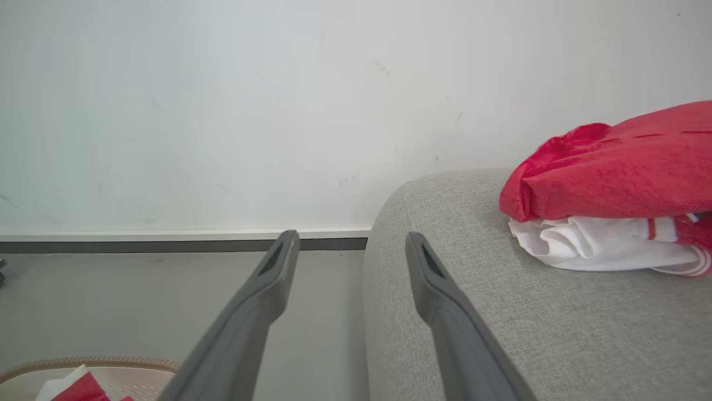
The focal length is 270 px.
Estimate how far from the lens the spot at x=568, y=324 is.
It's 16.1 cm away.
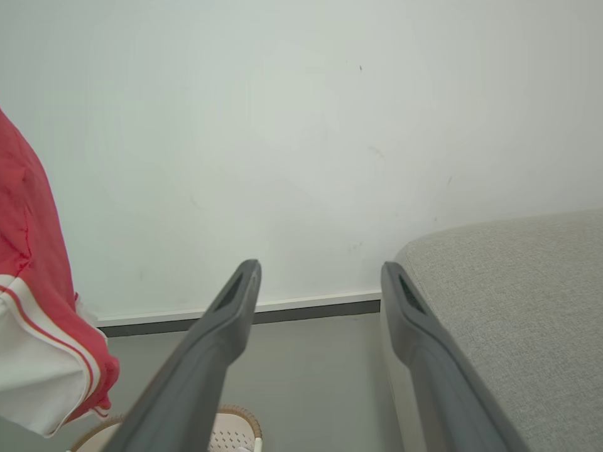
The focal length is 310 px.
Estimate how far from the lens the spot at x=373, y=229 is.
It's 73.5 cm away.
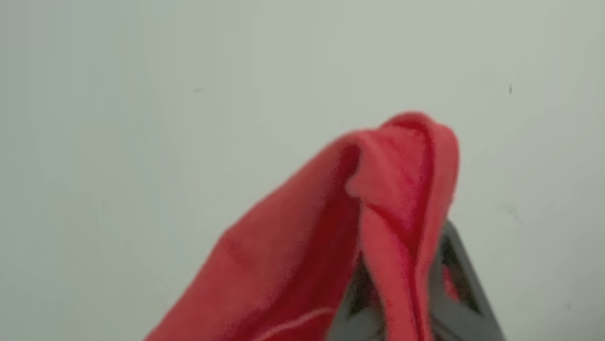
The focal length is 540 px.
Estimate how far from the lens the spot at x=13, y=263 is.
It's 55.7 cm away.
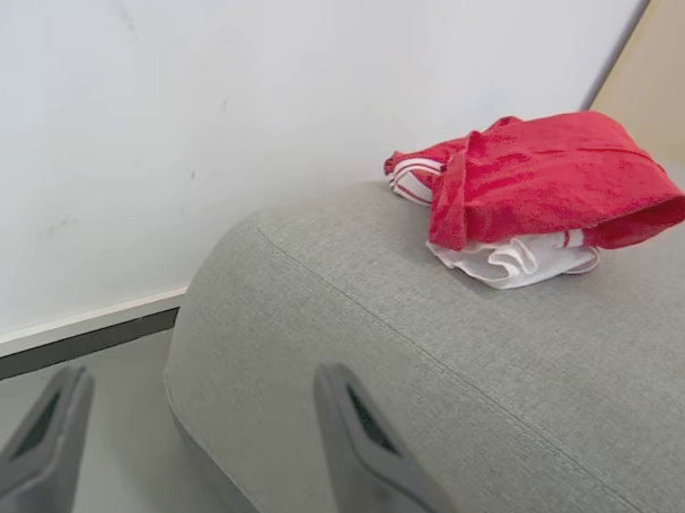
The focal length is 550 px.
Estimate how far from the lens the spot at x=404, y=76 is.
It's 98.6 cm away.
